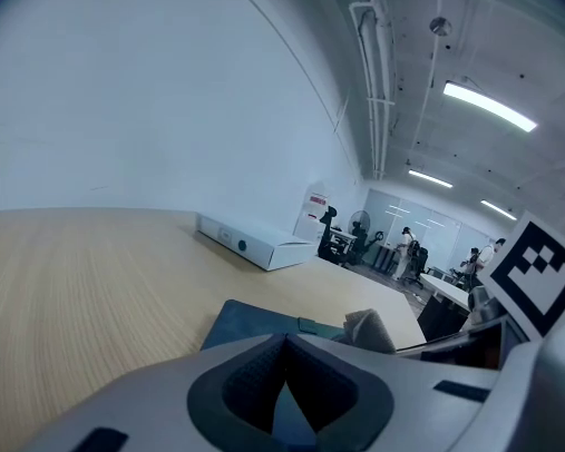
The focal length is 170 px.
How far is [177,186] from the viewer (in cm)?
80.4

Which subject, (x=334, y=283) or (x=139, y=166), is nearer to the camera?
(x=334, y=283)

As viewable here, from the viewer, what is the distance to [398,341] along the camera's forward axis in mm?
225

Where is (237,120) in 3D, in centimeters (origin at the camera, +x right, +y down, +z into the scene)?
(-28.2, -68.4, 100.5)

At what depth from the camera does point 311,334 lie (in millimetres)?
173

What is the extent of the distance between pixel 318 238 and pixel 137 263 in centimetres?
206.0

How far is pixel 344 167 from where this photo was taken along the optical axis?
10.367 feet

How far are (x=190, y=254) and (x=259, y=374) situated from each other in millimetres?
342

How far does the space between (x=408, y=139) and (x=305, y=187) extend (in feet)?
13.283

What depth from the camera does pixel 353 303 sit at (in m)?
0.339

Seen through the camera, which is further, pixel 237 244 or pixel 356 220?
pixel 356 220

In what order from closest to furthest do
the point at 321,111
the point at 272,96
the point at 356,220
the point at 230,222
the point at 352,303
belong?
the point at 352,303
the point at 230,222
the point at 272,96
the point at 321,111
the point at 356,220

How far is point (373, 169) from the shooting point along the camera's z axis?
15.172 feet

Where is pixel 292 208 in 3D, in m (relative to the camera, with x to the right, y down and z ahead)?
(0.116, -0.201, 1.959)

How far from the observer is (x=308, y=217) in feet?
6.897

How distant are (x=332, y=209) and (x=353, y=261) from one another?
121.9 centimetres

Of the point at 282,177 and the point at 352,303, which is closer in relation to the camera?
the point at 352,303

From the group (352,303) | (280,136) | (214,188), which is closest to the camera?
(352,303)

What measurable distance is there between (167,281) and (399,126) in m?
5.447

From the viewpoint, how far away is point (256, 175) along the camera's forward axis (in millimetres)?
1309

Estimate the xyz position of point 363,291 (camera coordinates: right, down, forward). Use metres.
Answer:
(0.234, 0.182, 0.433)

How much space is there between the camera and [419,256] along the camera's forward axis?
389.2cm

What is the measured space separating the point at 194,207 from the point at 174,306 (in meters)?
0.858
